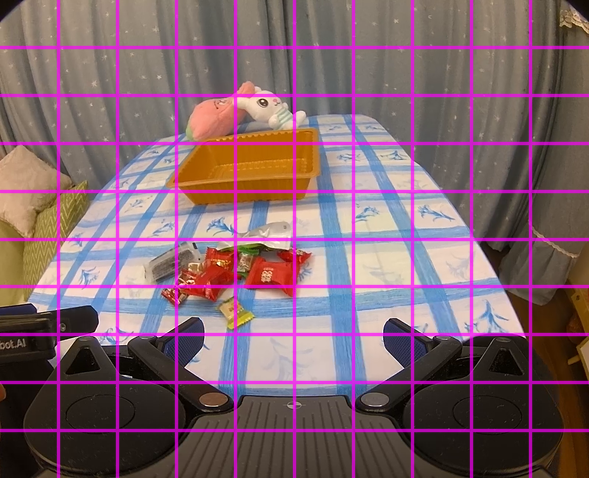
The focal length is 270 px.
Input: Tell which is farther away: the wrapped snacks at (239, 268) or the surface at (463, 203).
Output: The surface at (463, 203)
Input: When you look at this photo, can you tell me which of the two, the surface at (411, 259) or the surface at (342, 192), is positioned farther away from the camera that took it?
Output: The surface at (342, 192)
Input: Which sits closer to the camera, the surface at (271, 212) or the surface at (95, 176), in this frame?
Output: The surface at (271, 212)
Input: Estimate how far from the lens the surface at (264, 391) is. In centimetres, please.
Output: ~23.8 cm
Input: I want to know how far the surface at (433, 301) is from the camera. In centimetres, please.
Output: ~29.2 cm
